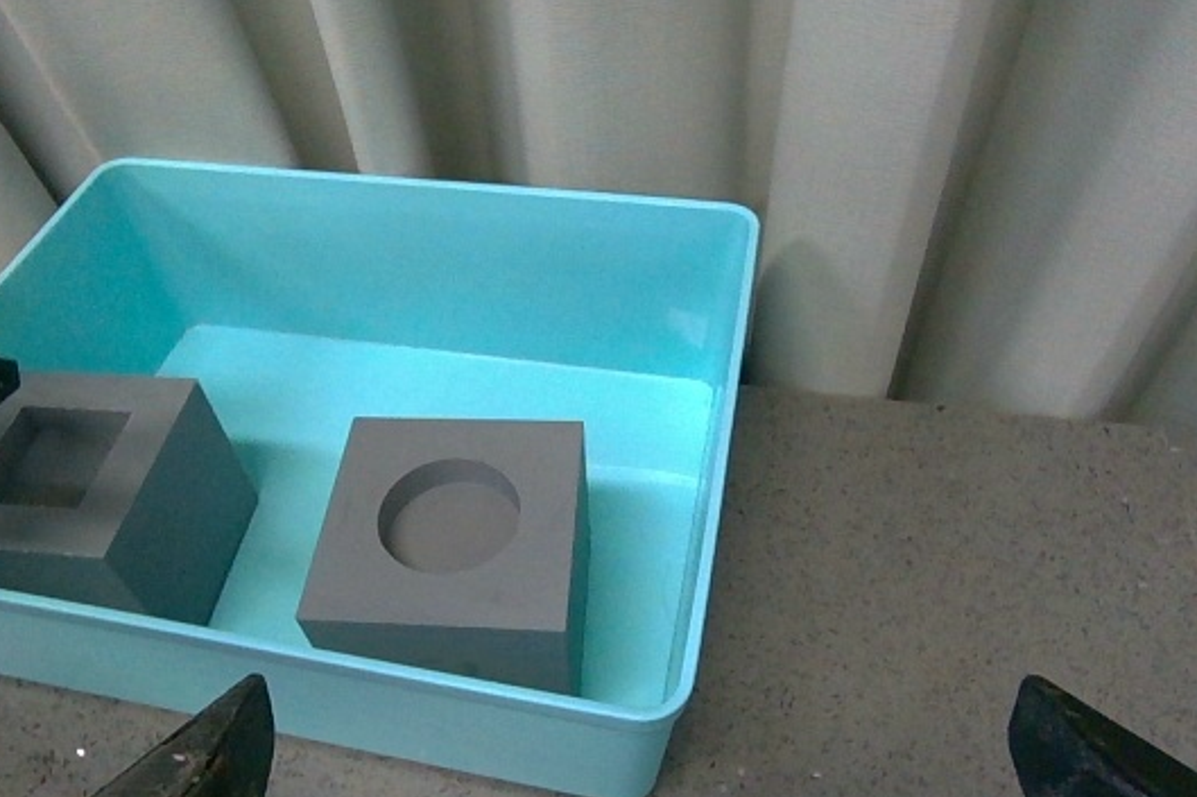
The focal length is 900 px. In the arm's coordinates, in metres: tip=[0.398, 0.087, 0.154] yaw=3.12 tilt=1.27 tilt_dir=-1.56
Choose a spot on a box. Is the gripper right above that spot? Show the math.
Box: pixel (503, 725)
Going straight down, the gripper lands: below the picture
Offset right in the picture: about -0.037 m
Offset up in the picture: about 0.085 m
Picture right, in the arm's axes = (cos(yaw), sin(yaw)) = (cos(3.12), sin(3.12)) = (-1.000, 0.022)
Picture up, in the arm's axes = (-sin(yaw), cos(yaw)) = (-0.022, -1.000)
Move = offset right * picture right + offset up * picture up = -0.037 * (-1.000, 0.022) + 0.085 * (-0.022, -1.000) = (0.035, -0.086) m
New position = tip + move = (0.398, 0.087) + (0.035, -0.086) = (0.433, 0.001) m
Distance to move = sqrt(0.035^2 + (-0.086)^2) = 0.093 m
Lined up (within 0.02 m)? 0.093 >= 0.02, so no
